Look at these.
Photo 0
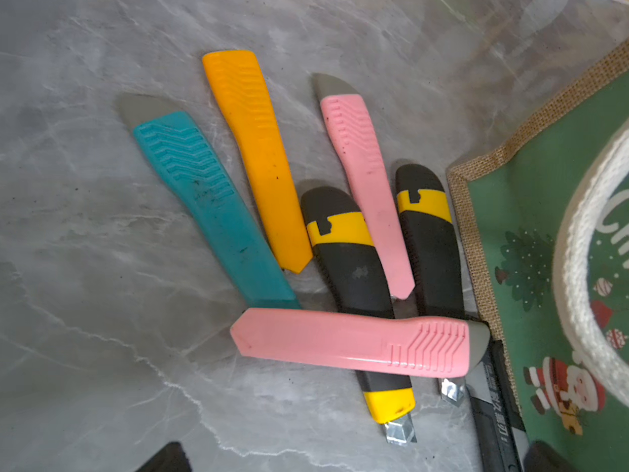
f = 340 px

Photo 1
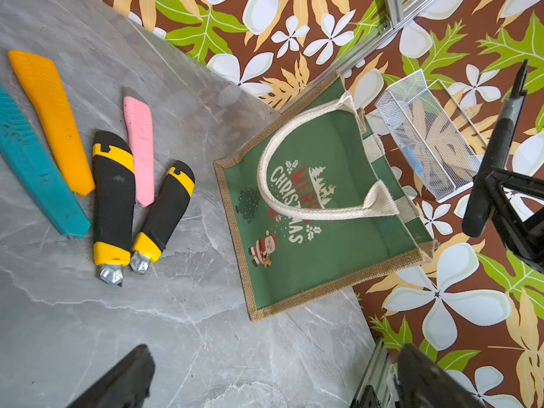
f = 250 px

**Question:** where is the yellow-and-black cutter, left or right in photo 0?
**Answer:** right

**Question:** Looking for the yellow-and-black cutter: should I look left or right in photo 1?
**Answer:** left

